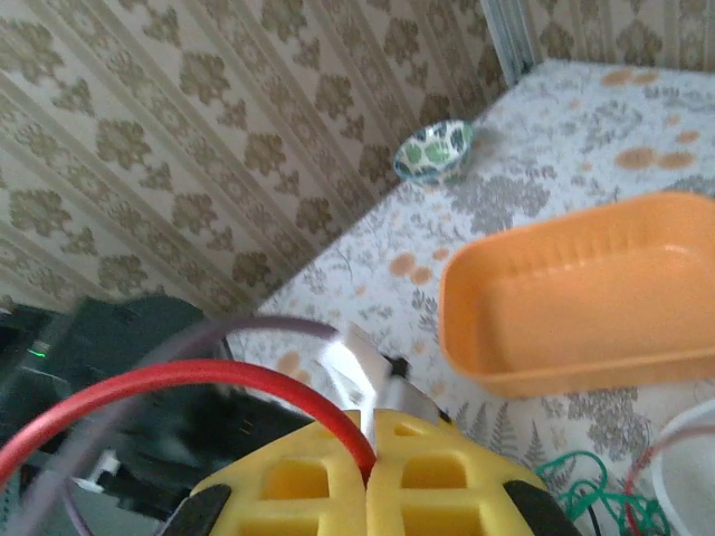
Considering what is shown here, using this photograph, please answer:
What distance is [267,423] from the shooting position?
22.8cm

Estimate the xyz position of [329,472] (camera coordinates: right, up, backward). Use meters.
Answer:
(-0.005, -0.033, -0.070)

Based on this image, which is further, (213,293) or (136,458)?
(213,293)

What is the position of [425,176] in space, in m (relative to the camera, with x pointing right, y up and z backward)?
(0.089, 0.126, -0.606)

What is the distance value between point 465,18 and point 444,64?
0.077 metres

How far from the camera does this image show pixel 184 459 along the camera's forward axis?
19.4 cm

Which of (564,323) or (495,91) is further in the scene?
(495,91)

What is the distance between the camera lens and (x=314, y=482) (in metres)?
0.074

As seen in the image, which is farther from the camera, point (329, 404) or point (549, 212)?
point (549, 212)

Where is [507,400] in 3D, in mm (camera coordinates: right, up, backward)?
(136, -123, -402)

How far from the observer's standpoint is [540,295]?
45.0cm

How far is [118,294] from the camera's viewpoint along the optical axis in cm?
65.9

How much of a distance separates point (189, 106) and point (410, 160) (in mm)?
326

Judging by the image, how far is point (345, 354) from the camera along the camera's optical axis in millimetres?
195

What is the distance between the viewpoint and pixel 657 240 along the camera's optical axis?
41.0cm

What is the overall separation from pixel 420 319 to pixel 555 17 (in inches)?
21.05

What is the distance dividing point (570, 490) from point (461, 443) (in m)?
0.328

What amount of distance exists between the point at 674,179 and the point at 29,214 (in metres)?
0.774

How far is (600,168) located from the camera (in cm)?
52.2

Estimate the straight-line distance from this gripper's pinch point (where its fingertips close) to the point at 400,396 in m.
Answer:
0.093

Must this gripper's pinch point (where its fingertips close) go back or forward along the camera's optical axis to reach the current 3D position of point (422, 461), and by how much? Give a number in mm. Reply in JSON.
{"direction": "back", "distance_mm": 21}

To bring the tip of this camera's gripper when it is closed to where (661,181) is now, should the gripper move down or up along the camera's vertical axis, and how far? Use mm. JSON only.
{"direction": "up", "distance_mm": 129}

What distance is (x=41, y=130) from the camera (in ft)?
1.739

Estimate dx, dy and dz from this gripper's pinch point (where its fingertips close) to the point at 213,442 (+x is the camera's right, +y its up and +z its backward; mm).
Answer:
(-72, -49, -115)

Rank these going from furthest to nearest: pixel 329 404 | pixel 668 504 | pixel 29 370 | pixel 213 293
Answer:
pixel 213 293
pixel 668 504
pixel 29 370
pixel 329 404

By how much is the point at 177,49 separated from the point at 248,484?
0.623m

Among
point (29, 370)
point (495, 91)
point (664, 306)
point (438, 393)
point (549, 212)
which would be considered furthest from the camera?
point (495, 91)
